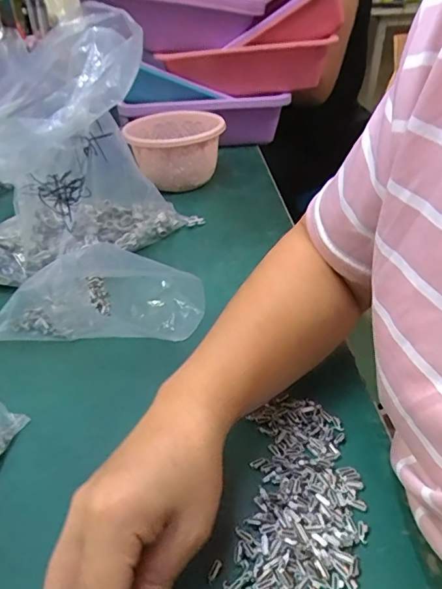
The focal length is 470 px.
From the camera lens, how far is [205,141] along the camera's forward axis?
2.097 ft

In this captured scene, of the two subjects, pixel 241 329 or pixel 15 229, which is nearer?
pixel 241 329

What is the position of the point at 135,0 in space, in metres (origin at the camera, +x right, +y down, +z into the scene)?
(-0.114, -0.394, 0.624)

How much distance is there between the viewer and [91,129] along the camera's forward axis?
42.3 centimetres

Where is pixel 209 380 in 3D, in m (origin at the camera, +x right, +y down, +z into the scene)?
(-0.007, 0.050, 0.271)

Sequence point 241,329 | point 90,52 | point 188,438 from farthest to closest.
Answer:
point 90,52 > point 241,329 > point 188,438

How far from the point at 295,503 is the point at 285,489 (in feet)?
0.038

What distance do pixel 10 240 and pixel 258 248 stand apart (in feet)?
0.917

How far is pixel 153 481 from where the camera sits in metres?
0.222

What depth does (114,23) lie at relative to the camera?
46.6 cm

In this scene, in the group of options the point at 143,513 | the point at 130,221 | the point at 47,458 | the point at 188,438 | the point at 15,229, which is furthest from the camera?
the point at 130,221

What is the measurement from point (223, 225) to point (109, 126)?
20.5 centimetres

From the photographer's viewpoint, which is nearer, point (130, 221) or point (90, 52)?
point (90, 52)

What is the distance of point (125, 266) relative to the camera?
42.4 centimetres

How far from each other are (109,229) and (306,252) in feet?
0.975

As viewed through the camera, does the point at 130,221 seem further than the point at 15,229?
Yes

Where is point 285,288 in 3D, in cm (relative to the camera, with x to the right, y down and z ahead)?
(4.4, -0.4, 32.2)

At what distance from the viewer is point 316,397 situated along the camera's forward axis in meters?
0.362

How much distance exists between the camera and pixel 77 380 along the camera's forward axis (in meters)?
0.399

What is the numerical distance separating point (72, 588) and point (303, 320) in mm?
200

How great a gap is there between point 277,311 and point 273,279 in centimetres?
3.0

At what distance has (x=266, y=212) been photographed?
2.013 feet

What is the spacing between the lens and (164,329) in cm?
41.1
